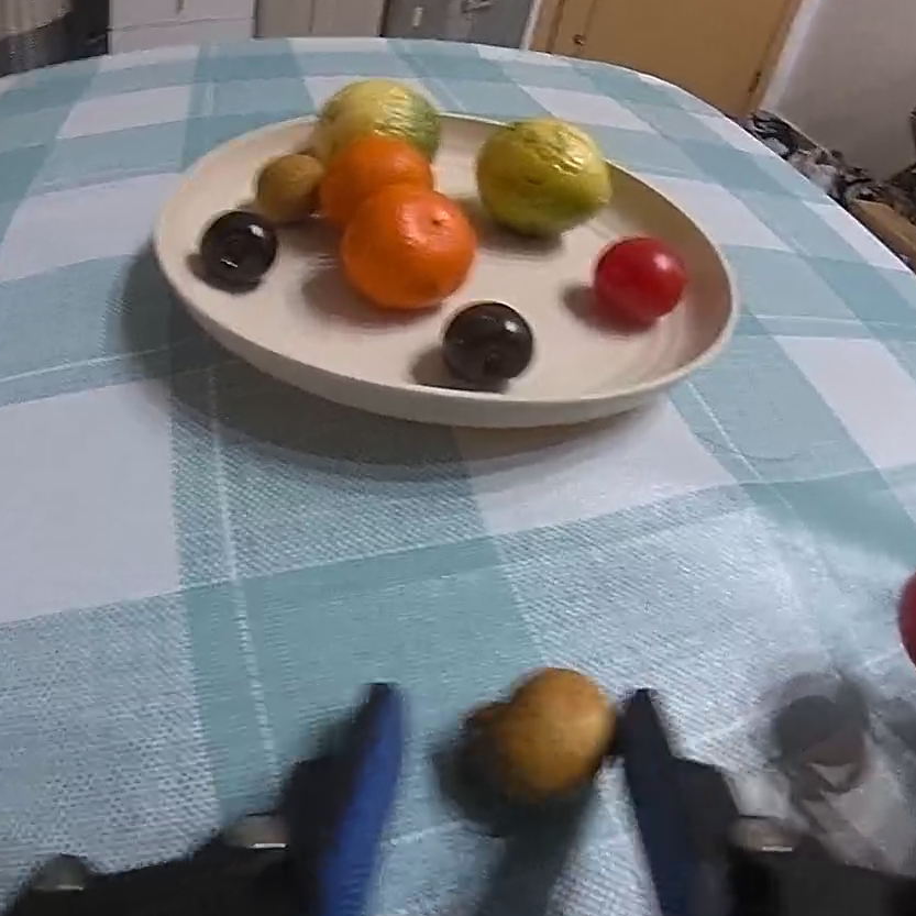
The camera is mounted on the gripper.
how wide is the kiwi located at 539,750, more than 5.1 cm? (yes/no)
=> no
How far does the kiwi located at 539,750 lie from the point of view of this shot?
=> 11.3 cm
